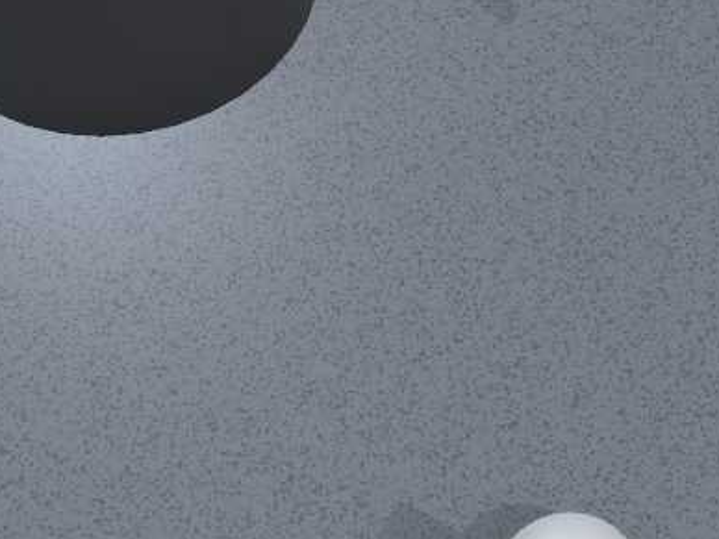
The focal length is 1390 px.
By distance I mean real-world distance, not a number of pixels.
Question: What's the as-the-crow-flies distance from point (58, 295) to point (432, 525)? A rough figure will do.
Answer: About 19 centimeters

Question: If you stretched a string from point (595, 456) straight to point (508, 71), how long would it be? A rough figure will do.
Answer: About 19 centimeters

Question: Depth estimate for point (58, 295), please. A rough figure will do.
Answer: About 61 centimeters

